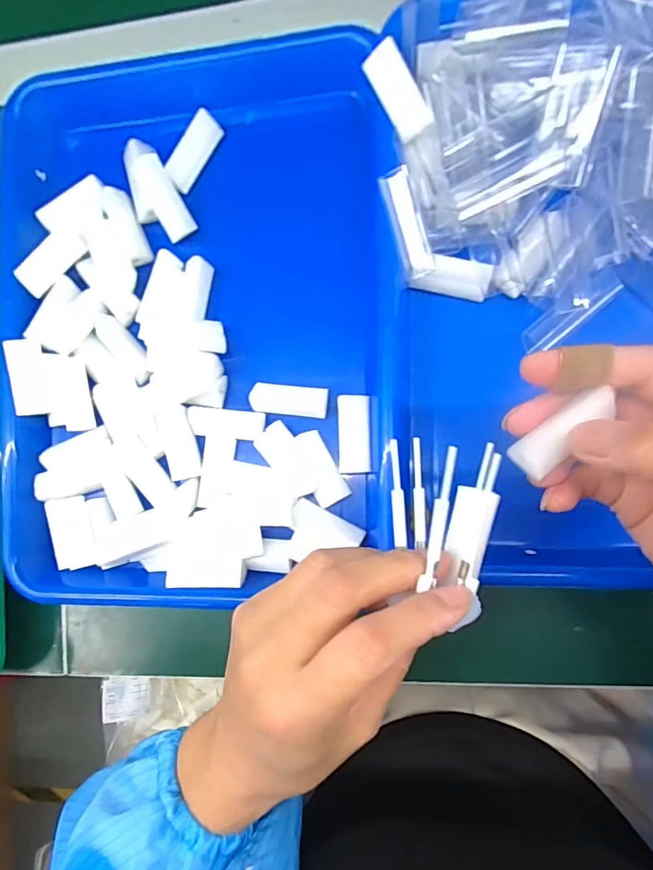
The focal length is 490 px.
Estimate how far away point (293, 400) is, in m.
0.296
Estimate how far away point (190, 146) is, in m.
0.300
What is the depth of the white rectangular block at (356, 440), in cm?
29.2
